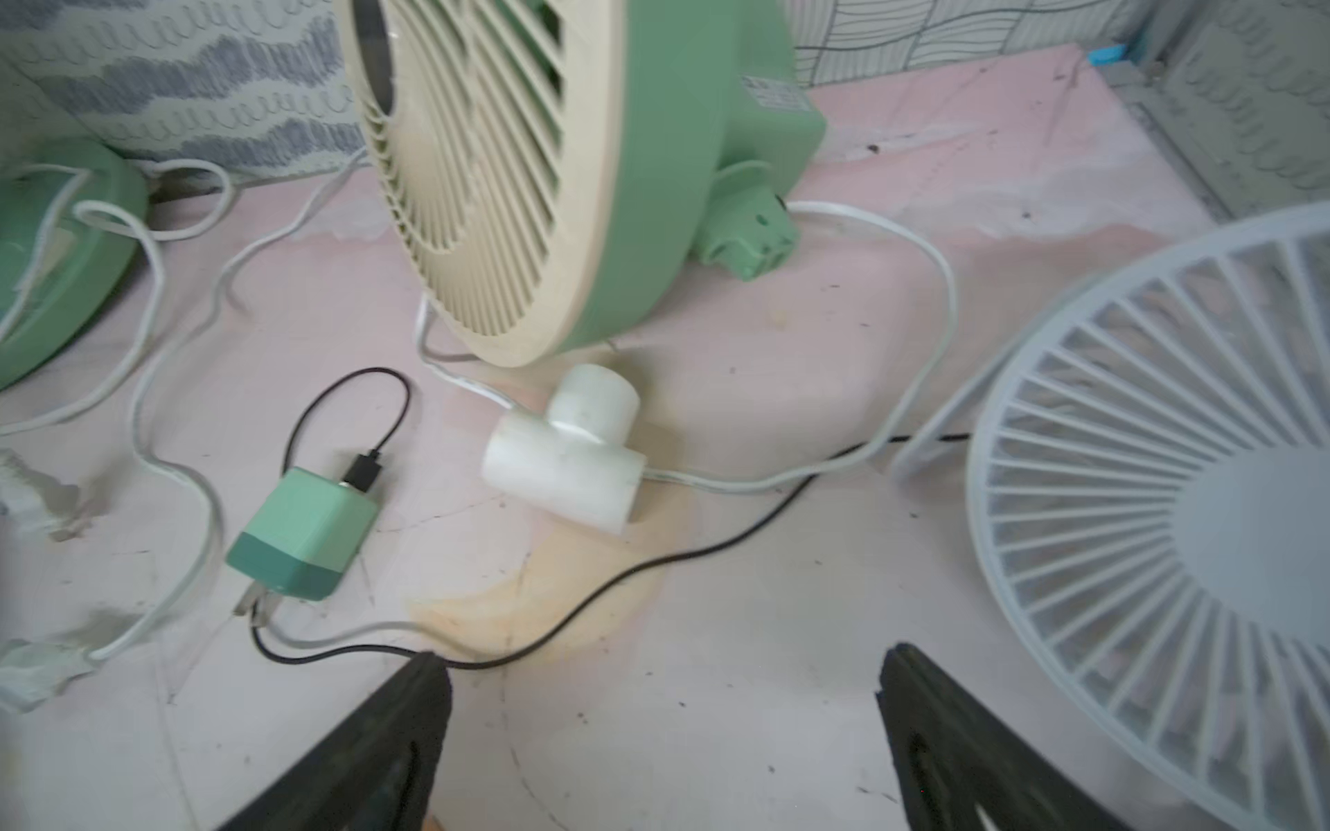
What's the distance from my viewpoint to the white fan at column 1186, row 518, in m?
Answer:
0.116
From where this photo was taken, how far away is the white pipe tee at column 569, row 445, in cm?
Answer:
18.4
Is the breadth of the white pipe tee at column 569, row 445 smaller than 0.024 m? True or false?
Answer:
false
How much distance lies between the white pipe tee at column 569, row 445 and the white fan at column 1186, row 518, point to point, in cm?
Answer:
18.1
